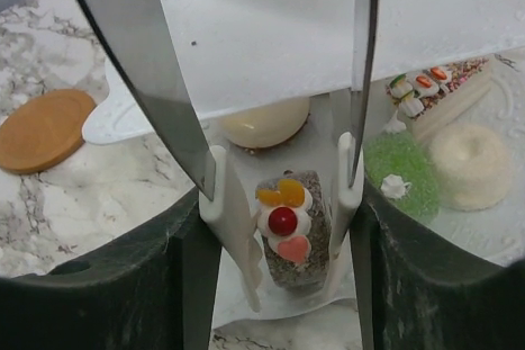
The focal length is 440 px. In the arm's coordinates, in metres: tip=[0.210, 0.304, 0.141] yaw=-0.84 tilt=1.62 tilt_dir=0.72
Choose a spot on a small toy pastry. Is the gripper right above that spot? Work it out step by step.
Small toy pastry: at (470, 158)
Where the gripper would land: (317, 265)
Gap right in the picture: about 0.088 m
Gap up in the picture: about 0.078 m
Picture right, in the arm's axes = (cos(yaw), sin(yaw)) = (cos(-0.84), sin(-0.84)) = (0.667, -0.745)
Picture up, in the arm's axes = (-sin(yaw), cos(yaw)) = (0.745, 0.667)
Move = gap right * picture right + gap up * picture up = 0.088 * (0.667, -0.745) + 0.078 * (0.745, 0.667) = (0.117, -0.014) m
Target = tip + move = (0.210, 0.304) + (0.117, -0.014) = (0.327, 0.290) m
Distance to move = sqrt(0.117^2 + (-0.014)^2) = 0.118 m
Lined up (within 0.02 m)? 0.118 >= 0.02, so no
